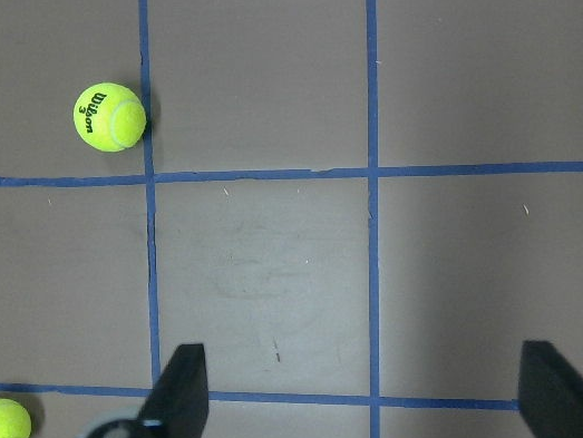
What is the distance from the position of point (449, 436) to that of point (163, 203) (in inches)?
15.11

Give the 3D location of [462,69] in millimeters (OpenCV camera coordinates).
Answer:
(166, -145, 499)

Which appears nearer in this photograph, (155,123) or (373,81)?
(373,81)

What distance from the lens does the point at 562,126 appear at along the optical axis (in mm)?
484

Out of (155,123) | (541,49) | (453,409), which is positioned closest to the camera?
(541,49)

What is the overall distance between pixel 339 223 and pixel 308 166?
0.217ft

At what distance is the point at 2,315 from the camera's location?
1.997 ft

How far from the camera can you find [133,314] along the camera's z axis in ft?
1.898

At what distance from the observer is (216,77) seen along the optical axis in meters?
0.547

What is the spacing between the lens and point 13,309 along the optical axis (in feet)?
1.987

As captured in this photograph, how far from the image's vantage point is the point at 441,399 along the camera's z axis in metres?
0.519

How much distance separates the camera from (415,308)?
51.9 centimetres

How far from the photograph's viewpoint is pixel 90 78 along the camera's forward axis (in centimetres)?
57.4

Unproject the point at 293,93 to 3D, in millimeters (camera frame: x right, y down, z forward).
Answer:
(3, -128, 532)

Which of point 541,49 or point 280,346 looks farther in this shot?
point 280,346

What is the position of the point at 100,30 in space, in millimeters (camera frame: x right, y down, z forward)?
(-201, -200, 569)

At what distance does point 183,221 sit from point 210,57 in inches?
6.80

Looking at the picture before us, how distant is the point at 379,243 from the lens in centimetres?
52.3

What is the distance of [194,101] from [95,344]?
28.8 centimetres

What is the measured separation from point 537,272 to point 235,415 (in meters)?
0.346

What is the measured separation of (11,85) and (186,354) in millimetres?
563

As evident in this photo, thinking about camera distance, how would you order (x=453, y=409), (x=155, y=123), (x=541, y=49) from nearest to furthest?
(x=541, y=49) < (x=453, y=409) < (x=155, y=123)
